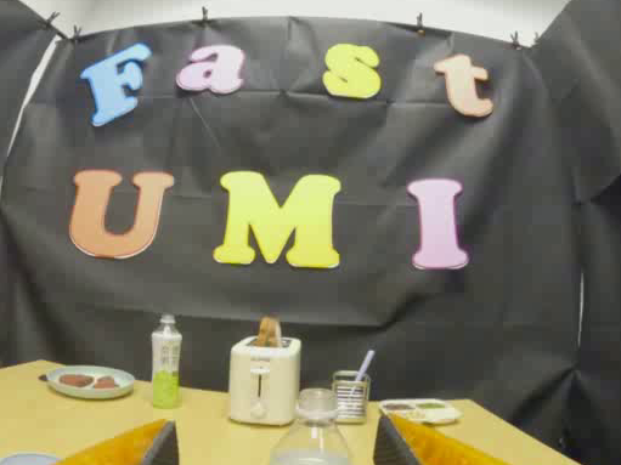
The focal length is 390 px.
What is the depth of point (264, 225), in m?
1.008
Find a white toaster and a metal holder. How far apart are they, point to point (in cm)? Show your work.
White toaster: at (266, 367), depth: about 64.9 cm
Metal holder: at (353, 389), depth: about 69.2 cm
Offset across the image: about 17.3 cm
Depth offset = 69.2 - 64.9 = 4.3 cm
Distance = sqrt(offset across the image^2 + depth offset^2) = sqrt(17.3^2 + 4.3^2) = 17.8 cm
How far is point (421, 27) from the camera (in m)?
1.072
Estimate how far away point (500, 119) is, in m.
0.953
